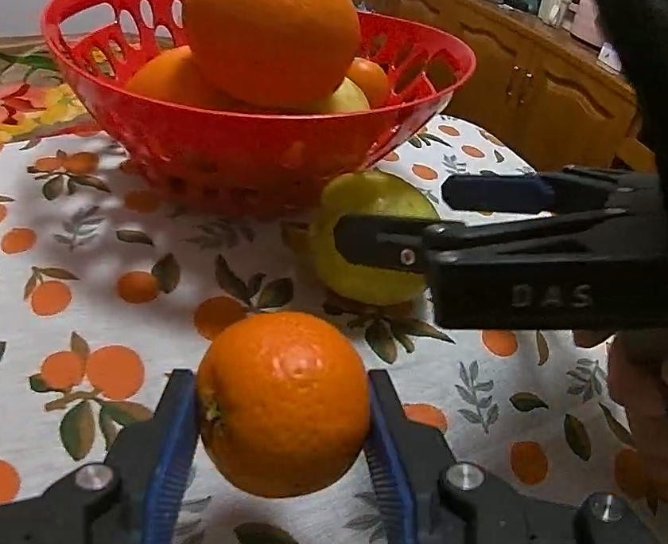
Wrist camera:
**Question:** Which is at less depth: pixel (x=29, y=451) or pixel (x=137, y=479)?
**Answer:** Pixel (x=137, y=479), I think.

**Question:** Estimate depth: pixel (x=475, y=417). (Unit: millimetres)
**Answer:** Somewhere near 204 mm.

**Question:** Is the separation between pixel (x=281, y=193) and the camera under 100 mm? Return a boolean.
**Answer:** false

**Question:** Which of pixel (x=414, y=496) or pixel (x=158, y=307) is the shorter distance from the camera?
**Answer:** It looks like pixel (x=414, y=496) is nearer.

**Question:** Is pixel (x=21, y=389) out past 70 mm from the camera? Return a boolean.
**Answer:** true

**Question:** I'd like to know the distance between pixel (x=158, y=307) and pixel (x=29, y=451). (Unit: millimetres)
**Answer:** Just about 89 mm.

